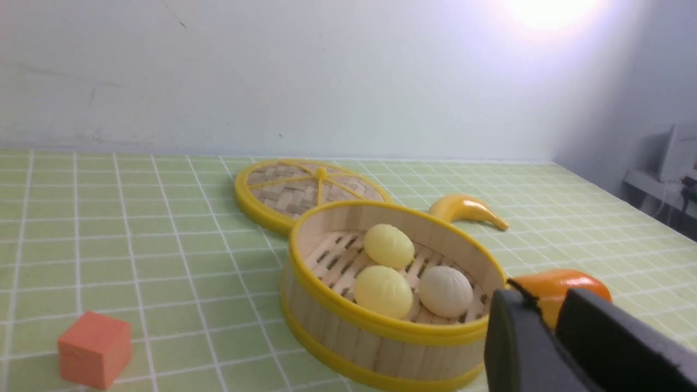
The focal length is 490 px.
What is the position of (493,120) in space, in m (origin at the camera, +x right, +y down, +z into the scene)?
(0.293, -0.168, 1.018)

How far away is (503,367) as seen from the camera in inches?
3.87

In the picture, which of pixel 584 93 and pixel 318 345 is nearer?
pixel 318 345

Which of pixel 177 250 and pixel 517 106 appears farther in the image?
pixel 517 106

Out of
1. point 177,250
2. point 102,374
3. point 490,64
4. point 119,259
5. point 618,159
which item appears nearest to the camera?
point 102,374

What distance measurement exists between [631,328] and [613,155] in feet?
4.43

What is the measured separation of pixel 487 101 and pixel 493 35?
0.13 metres

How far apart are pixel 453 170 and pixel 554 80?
307mm

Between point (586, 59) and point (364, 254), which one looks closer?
point (364, 254)

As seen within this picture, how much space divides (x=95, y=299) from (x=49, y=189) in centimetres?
20.9

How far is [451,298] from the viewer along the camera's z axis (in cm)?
46.6

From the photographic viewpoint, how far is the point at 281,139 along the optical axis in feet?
2.64

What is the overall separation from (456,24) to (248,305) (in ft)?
2.07

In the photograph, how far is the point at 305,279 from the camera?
422mm

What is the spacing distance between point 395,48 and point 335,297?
0.55 metres

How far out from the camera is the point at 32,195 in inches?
21.47

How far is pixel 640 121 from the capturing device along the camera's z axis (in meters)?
1.27

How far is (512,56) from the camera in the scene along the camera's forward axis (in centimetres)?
95.6

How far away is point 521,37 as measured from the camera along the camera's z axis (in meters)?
0.94

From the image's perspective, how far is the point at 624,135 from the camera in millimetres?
1266

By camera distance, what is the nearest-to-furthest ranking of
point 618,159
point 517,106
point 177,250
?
point 177,250
point 517,106
point 618,159

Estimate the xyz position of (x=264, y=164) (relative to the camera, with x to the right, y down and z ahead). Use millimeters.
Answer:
(-124, -55, 709)

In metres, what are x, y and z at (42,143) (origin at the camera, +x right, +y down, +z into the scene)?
(-0.400, -0.076, 0.640)
